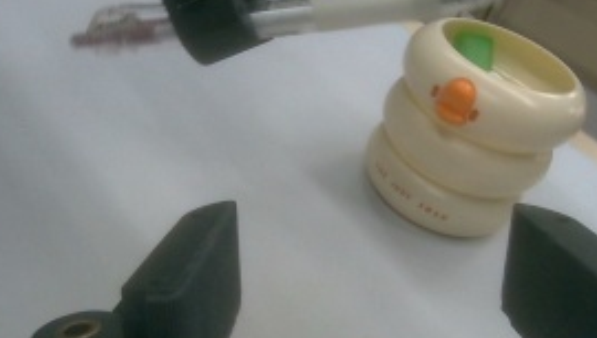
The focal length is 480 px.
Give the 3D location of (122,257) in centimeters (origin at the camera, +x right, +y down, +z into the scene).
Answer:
(-7.9, 4.0, 21.9)

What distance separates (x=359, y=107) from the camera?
372mm

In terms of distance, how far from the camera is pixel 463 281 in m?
0.258

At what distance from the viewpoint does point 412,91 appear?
0.850ft

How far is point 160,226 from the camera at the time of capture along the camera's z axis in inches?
9.38

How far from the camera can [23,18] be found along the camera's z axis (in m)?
0.347

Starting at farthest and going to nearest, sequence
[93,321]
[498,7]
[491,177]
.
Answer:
[498,7] > [491,177] > [93,321]

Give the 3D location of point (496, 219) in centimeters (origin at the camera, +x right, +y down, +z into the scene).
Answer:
(11.6, 3.0, 27.2)

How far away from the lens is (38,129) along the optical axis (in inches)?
10.60

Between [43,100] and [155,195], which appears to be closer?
[155,195]

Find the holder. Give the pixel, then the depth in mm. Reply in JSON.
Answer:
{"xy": [469, 146], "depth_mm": 242}

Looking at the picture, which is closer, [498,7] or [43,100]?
[43,100]

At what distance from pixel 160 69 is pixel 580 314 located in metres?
0.317

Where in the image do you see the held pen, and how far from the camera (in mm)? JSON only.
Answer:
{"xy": [348, 9], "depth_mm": 154}

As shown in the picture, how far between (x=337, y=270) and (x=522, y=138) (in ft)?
0.371

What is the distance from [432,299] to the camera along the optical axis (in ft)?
0.797

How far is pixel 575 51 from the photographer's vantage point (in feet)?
4.993

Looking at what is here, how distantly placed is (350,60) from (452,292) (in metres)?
0.244

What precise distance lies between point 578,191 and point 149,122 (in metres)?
0.318
